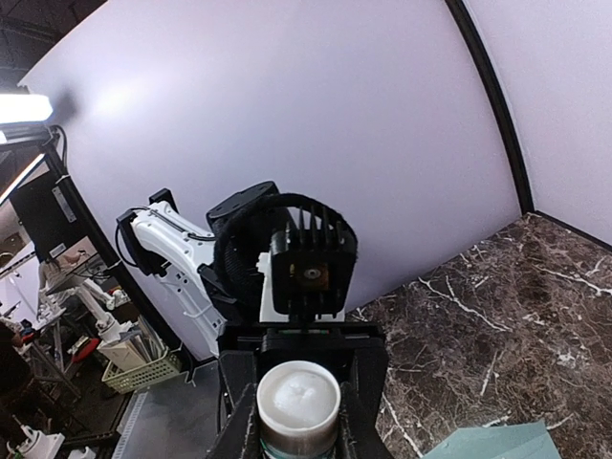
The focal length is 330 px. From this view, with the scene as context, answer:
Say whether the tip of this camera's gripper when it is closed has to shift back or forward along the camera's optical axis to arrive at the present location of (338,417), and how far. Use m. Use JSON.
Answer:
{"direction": "back", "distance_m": 0.018}

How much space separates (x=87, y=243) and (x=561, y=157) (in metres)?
1.220

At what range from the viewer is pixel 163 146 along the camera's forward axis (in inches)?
25.83

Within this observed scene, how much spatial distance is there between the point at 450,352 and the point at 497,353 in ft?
0.275

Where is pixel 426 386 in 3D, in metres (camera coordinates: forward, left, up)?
(0.457, -0.206, -0.250)

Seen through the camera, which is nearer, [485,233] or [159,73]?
[159,73]

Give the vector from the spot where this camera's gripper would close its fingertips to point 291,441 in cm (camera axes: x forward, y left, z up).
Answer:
(-2.2, 0.2, -0.1)

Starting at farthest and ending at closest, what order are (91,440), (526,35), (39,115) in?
(91,440) → (39,115) → (526,35)

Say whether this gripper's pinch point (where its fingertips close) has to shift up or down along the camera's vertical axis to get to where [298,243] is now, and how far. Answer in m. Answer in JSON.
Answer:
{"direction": "up", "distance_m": 0.047}

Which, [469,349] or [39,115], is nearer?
[469,349]

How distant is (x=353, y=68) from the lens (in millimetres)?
626

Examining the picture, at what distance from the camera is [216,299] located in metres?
0.311

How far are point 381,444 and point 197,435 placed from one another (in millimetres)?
687

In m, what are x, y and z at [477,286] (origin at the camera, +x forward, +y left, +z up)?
(0.590, -0.366, -0.113)

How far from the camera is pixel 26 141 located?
1.696 ft

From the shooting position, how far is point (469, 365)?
44.4 cm

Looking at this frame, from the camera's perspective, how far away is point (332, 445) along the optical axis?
77 millimetres

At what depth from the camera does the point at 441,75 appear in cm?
63.4

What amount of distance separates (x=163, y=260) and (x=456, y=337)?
0.509 m

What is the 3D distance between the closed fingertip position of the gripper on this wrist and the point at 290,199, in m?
0.086

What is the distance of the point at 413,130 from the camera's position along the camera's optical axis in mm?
671

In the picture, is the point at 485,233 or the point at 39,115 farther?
the point at 485,233

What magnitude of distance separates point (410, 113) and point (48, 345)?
12.899ft

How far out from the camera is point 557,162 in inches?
21.47

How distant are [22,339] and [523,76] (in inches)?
146.91

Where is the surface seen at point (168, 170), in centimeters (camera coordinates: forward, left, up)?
(67.3, 28.0, 13.0)

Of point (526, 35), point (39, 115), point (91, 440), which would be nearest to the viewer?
point (526, 35)
